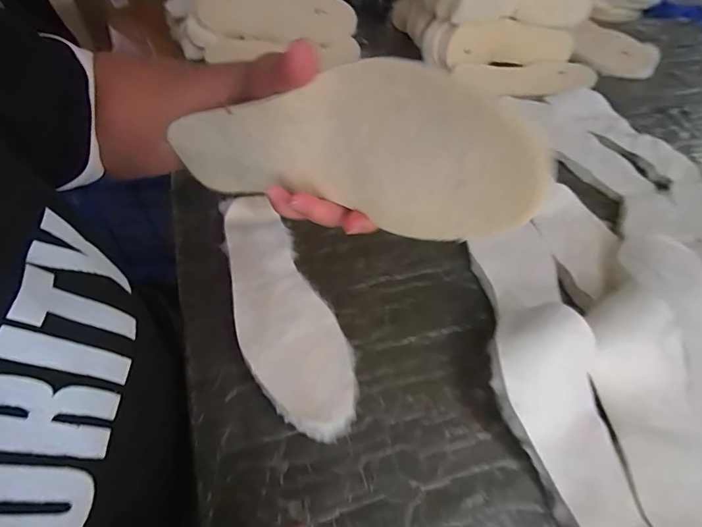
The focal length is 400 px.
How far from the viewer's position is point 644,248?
0.454 meters

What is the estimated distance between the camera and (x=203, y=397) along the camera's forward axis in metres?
0.361

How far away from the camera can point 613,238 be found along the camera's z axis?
0.500 metres

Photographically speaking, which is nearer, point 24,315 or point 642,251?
point 24,315

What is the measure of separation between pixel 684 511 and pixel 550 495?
4.02 inches

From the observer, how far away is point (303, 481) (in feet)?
1.069

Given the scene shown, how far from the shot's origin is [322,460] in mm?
337

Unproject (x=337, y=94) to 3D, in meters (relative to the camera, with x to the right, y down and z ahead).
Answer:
(-0.007, -0.092, 0.219)

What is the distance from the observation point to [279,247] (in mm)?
457

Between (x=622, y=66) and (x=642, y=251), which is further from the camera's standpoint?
(x=622, y=66)

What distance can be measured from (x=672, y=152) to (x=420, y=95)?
0.647 metres

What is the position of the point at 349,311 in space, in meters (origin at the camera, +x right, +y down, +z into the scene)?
(-0.002, 0.051, 0.433)

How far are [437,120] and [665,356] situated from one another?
1.081 ft

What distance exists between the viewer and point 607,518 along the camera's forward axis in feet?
1.028

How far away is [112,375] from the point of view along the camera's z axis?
238mm

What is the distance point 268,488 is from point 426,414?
0.150m

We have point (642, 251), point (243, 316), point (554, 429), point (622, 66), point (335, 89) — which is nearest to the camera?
point (335, 89)

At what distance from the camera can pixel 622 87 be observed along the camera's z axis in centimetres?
78.3

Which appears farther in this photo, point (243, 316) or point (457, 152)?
point (243, 316)

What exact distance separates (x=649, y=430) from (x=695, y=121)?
0.633m

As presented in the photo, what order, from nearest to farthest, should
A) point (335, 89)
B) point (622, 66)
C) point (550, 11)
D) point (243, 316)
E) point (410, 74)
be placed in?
point (410, 74), point (335, 89), point (243, 316), point (550, 11), point (622, 66)

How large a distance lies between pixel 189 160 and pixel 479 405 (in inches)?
13.27

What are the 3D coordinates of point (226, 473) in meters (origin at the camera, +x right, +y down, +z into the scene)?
(-0.101, 0.170, 0.326)
